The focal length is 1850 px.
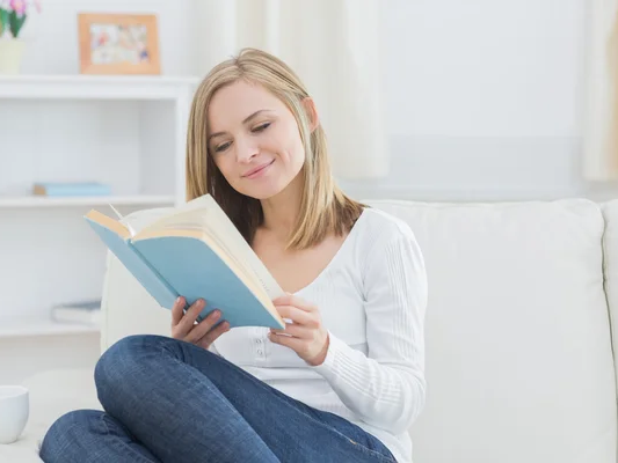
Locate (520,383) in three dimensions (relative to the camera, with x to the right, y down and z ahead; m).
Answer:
(0.34, 0.25, 2.99)

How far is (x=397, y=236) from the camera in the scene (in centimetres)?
277

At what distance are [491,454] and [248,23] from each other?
2.40 meters

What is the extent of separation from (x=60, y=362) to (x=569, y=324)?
2.58m

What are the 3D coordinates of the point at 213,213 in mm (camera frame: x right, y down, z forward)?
(-115, -22, 2236)

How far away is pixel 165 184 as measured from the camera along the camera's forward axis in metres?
5.10

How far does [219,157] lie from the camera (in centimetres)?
285

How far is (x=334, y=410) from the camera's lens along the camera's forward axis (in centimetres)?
272

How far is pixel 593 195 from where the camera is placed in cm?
554

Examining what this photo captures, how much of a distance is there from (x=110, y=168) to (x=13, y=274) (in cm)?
42

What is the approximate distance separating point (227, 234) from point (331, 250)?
649 mm

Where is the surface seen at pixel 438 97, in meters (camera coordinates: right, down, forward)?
(0.39, -0.40, 5.52)

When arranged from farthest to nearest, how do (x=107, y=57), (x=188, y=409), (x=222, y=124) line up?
(x=107, y=57) → (x=222, y=124) → (x=188, y=409)

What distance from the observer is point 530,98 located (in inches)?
220

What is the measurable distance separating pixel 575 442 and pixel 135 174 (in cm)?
267

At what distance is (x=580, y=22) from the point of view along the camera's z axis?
5566 mm

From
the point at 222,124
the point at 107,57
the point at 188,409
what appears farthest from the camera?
the point at 107,57

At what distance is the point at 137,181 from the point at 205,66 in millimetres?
540

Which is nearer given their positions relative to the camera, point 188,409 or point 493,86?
point 188,409

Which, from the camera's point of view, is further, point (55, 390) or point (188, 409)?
point (55, 390)

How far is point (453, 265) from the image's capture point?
309 centimetres

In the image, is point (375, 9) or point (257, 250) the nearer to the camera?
point (257, 250)

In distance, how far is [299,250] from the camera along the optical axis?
9.64 feet
